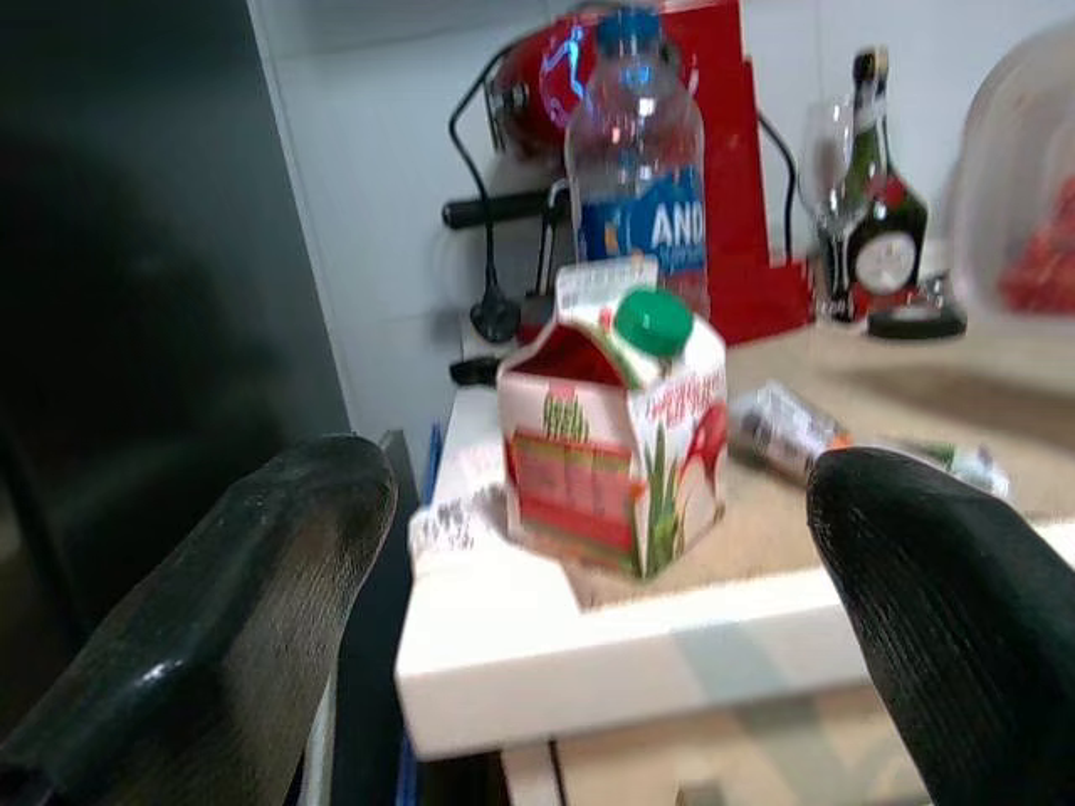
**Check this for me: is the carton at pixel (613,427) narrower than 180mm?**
Yes

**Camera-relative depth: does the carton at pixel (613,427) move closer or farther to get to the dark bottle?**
farther

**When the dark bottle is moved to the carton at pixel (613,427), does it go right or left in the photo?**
left

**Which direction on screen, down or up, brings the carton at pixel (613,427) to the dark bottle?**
up

